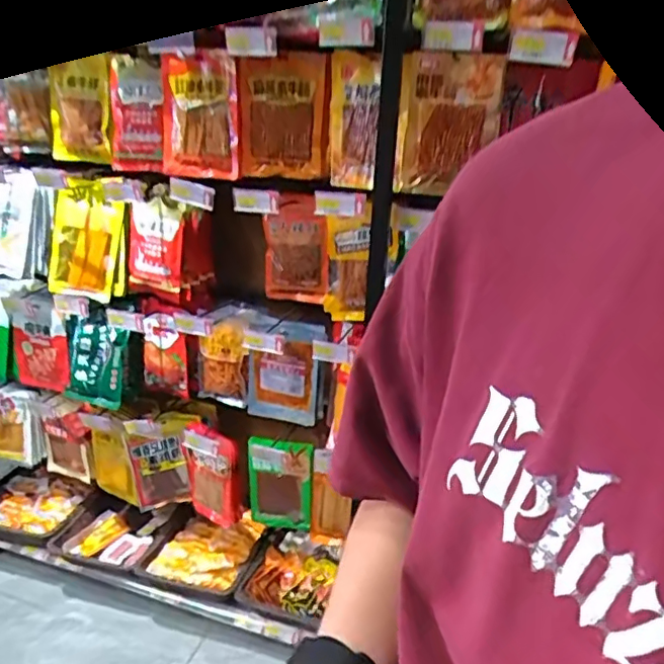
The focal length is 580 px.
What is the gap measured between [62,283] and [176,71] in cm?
57.8

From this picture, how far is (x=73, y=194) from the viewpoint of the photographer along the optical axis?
52.32 inches

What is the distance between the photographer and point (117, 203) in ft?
4.25

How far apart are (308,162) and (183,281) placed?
414 mm

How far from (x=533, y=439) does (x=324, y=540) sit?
1.43 m

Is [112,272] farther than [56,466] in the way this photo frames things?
No

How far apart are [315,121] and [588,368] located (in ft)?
3.63

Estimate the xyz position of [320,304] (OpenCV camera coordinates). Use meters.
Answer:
(-0.028, -0.067, 1.412)

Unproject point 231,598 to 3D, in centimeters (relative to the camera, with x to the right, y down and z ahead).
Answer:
(-26.5, 70.1, 153.0)

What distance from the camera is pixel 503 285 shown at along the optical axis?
10.48 inches

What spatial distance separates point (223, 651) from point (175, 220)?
111.8 cm

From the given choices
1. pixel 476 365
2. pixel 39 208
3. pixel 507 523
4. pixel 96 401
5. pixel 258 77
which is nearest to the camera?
pixel 507 523

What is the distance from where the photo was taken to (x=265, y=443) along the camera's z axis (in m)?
1.45

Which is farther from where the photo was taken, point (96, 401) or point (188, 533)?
point (188, 533)

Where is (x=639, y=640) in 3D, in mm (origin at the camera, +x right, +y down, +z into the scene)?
(105, 106, 199)

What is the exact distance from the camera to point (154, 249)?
1.38 metres

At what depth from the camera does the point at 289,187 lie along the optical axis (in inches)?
47.47

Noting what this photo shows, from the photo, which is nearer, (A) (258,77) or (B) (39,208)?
(A) (258,77)

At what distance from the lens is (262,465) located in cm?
147.5

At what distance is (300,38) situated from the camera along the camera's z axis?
3.734 ft

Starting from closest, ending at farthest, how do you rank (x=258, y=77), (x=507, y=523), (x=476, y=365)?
1. (x=507, y=523)
2. (x=476, y=365)
3. (x=258, y=77)

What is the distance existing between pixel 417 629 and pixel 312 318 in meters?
1.11

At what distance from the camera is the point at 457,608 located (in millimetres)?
278
